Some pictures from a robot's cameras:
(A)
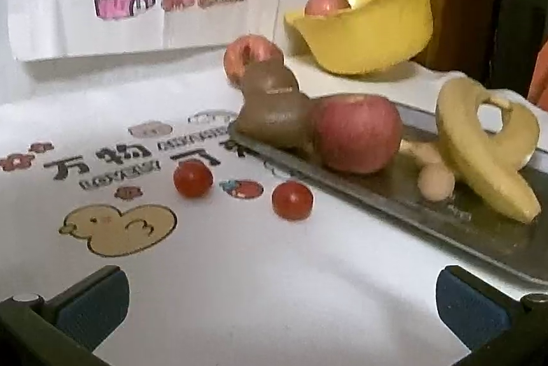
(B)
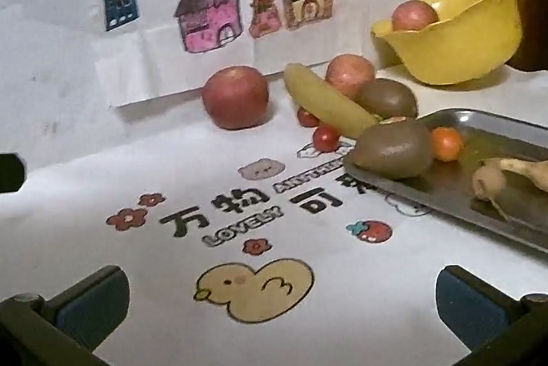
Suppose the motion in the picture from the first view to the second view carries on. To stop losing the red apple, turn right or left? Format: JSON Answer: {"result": "left"}
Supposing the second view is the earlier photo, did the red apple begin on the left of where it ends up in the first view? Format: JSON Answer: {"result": "yes"}
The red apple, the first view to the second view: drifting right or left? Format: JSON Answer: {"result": "left"}
